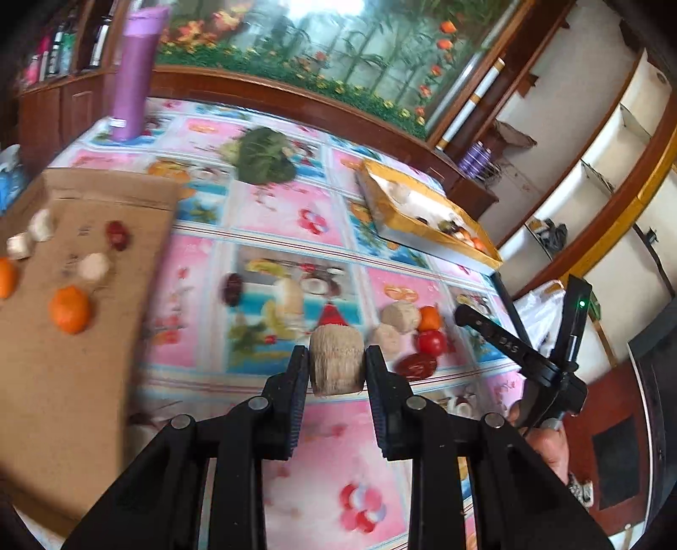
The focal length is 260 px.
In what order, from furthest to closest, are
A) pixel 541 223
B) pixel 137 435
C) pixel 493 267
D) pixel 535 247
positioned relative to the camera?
pixel 535 247
pixel 541 223
pixel 493 267
pixel 137 435

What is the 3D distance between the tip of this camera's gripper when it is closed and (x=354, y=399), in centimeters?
8.9

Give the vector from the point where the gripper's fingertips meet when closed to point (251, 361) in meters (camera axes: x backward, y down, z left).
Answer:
(-0.049, 0.022, 0.063)

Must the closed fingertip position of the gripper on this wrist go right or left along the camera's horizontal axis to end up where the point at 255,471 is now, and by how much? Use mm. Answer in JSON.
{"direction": "left", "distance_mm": 21}

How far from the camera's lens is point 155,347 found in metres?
0.149

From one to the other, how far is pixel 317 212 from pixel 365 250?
0.260 ft

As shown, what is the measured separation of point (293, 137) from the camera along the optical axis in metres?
0.431

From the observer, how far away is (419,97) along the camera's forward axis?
3.626 feet

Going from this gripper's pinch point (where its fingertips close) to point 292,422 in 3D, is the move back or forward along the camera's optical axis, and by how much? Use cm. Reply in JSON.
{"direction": "back", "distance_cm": 5.7}

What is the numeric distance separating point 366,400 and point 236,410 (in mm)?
149

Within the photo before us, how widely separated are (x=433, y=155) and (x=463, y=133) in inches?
13.10

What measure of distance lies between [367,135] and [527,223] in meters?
0.952

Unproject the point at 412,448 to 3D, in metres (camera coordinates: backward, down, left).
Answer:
(-0.065, 0.049, -0.023)

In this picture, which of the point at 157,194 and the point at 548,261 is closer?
the point at 157,194

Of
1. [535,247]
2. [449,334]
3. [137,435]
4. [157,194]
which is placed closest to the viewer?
[137,435]

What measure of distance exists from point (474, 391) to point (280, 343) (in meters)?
0.230

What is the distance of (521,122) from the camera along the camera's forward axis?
1215 millimetres

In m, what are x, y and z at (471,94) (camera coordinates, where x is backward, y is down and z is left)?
(-1.004, -1.056, -0.746)

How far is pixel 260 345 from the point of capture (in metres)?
0.191

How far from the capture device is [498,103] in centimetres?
105.0

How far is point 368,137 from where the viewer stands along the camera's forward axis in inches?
46.42

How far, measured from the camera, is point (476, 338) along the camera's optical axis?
0.324 m

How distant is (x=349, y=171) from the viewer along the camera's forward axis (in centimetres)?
45.6

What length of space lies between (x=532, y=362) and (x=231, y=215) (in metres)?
0.325

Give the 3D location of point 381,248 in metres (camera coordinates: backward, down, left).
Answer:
(-0.344, -0.049, -0.059)

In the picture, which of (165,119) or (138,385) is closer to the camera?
(138,385)

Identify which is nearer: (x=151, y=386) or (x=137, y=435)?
(x=137, y=435)
